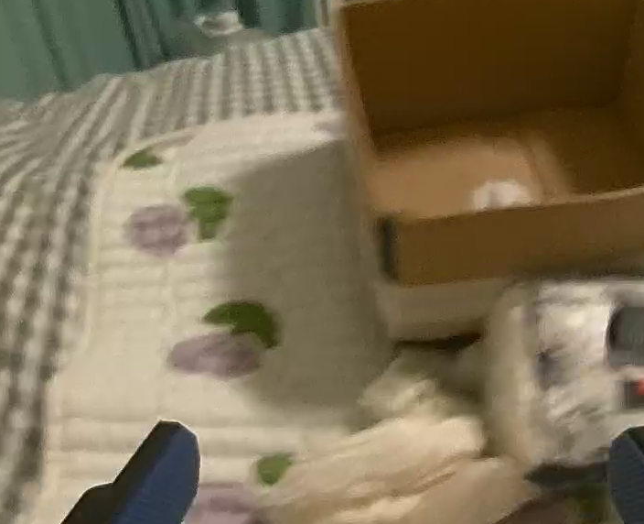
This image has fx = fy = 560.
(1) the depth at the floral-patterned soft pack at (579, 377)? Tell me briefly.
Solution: Approximately 0.194 metres.
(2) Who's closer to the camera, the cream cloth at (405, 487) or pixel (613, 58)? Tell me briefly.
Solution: The cream cloth at (405, 487), it seems.
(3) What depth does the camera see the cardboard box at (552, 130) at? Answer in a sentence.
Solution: It's roughly 0.380 metres from the lens.
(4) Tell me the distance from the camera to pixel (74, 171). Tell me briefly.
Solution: Estimated at 0.406 metres.
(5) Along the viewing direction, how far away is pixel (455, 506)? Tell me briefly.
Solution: Around 0.189 metres.
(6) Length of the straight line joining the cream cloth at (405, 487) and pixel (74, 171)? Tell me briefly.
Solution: Looks like 0.343 metres.
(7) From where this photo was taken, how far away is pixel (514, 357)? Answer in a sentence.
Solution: It's 0.215 metres away.
